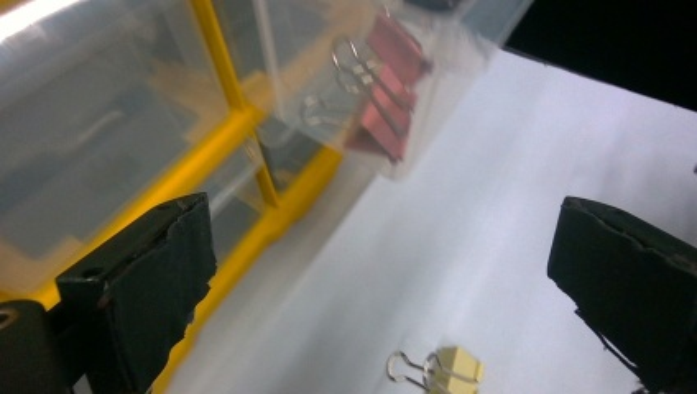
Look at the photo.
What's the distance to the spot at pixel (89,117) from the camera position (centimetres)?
12.1cm or so.
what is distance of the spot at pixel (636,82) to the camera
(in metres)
I'd say 1.042m.
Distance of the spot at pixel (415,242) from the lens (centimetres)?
The spot at pixel (415,242) sits about 27.3cm away.
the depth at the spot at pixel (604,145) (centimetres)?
It's roughly 32.4cm from the lens.
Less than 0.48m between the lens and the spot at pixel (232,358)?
Yes.
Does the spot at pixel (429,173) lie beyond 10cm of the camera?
Yes.
